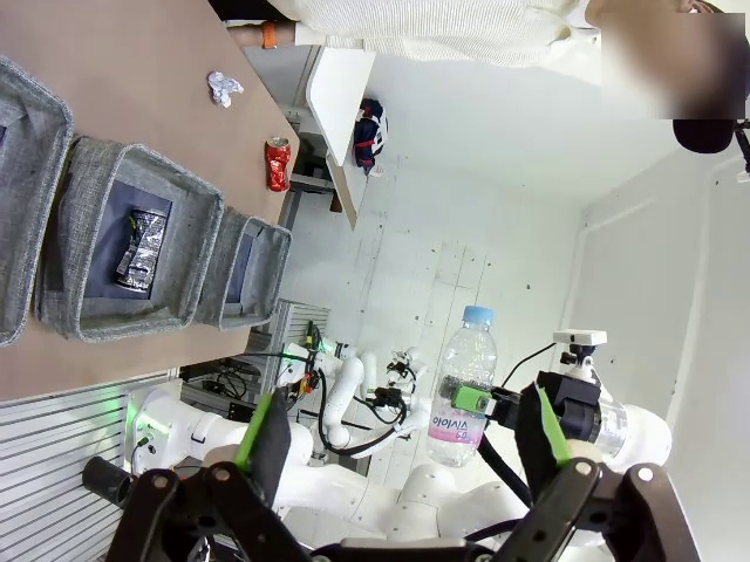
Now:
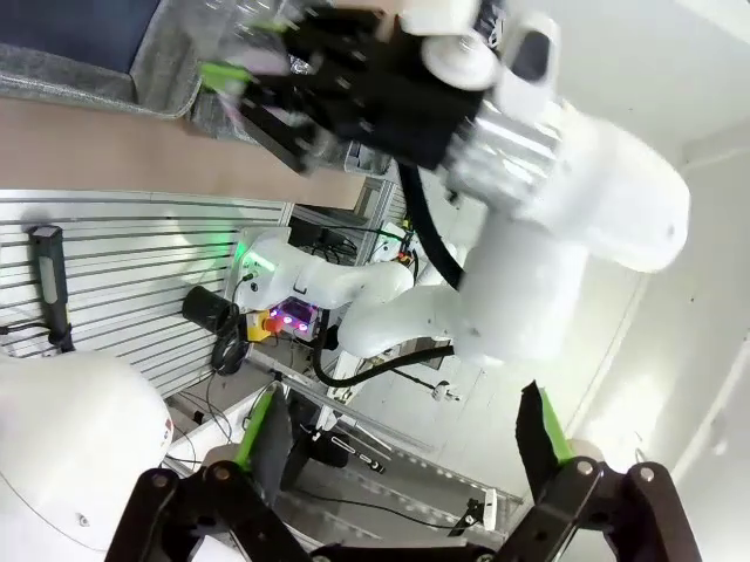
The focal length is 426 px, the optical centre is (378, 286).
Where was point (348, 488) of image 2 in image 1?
out of view
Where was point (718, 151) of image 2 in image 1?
[616, 209]
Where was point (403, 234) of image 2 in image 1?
[307, 354]
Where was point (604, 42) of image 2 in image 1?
[489, 125]
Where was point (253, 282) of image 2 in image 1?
[150, 445]
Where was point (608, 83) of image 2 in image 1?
[498, 164]
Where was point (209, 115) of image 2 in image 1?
[58, 315]
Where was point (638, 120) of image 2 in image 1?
[531, 193]
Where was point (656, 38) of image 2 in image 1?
[542, 112]
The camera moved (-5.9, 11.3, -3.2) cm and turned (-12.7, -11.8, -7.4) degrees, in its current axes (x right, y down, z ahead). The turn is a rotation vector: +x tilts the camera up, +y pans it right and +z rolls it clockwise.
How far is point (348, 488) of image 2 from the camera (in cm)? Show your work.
Match in image 1: out of view, so can't triangulate
Depth: about 354.0 cm
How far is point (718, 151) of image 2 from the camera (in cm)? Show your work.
Match in image 1: (616, 209)
Lens distortion: too large to triangulate
Depth: about 235.0 cm
